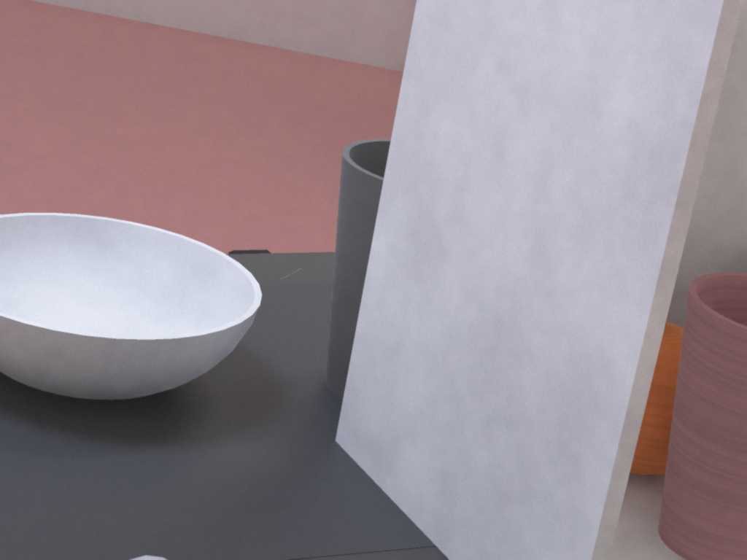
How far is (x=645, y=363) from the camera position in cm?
68.6

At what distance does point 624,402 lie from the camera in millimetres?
692

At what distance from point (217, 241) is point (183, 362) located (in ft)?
7.421

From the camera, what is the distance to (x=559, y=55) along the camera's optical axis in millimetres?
725

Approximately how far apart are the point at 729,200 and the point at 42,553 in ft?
1.186

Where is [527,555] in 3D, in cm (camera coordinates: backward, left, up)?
(-74.6, -5.6, -10.0)

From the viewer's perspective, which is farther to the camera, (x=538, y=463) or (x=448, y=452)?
(x=448, y=452)

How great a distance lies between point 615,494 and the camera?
70.3cm

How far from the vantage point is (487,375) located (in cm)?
77.0

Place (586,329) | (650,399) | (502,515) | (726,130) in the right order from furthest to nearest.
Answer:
(726,130) → (650,399) → (502,515) → (586,329)

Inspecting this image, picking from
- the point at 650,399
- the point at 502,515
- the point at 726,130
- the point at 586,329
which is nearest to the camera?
the point at 586,329

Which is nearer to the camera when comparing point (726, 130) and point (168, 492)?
point (168, 492)

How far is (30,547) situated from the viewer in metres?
0.748

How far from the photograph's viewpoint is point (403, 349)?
2.713 ft

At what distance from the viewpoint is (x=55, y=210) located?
3.108 meters

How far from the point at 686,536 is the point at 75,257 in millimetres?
319

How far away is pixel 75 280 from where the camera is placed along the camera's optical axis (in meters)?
0.951

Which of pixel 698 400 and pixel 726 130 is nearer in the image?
pixel 698 400

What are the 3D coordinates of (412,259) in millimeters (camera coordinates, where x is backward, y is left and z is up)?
(-820, -16, 8)

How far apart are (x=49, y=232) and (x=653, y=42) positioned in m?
0.370

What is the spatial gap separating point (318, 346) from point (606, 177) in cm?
30.5

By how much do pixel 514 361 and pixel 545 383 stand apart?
0.072 ft

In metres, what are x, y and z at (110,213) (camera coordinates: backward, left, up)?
(-3.139, 0.403, 0.102)
